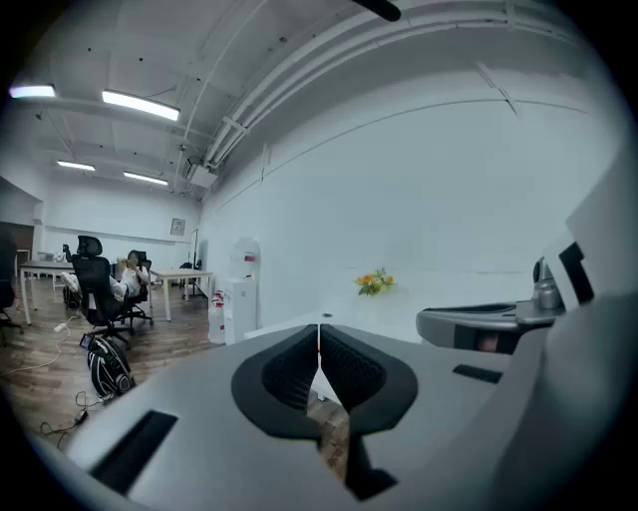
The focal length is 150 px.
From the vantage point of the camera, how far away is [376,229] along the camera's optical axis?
84.7 cm

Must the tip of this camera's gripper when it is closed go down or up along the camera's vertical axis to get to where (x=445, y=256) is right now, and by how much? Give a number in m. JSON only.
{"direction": "up", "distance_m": 0.034}

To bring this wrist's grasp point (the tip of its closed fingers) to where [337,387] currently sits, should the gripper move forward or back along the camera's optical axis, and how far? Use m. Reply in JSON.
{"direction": "back", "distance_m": 0.029}

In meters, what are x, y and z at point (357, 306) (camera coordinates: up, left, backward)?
(-0.332, -0.244, -0.881)

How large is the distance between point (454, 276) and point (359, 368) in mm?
814

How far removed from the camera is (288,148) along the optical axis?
1.487m

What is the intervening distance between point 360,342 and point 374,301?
2.499 feet

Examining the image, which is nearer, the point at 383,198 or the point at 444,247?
the point at 444,247

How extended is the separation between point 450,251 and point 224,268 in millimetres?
2855

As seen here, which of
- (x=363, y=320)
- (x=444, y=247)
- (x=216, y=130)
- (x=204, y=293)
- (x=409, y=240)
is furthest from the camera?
(x=204, y=293)

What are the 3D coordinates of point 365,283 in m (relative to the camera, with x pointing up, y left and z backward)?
(-0.152, -0.233, -0.712)

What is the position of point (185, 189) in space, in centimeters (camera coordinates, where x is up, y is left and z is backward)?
(192.3, 395.5, -345.8)

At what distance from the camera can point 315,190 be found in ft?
3.844

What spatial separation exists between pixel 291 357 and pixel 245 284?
1.619m

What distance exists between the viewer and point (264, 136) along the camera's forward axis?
6.312ft

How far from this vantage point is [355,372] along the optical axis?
0.068 meters

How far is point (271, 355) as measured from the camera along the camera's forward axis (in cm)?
6.4

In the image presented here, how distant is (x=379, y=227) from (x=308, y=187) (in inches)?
28.30

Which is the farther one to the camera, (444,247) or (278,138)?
(278,138)

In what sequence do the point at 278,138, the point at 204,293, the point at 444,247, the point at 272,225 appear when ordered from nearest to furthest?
the point at 444,247 < the point at 272,225 < the point at 278,138 < the point at 204,293

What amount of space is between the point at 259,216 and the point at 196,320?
2.063 metres

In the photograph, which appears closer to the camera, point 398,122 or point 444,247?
point 444,247

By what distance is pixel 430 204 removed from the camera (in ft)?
2.178

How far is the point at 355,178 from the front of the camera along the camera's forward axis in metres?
0.953

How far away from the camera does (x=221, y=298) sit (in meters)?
1.763

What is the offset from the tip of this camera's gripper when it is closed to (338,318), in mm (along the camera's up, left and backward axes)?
(-330, -112, -721)

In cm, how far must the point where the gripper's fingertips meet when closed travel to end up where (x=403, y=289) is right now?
77.4
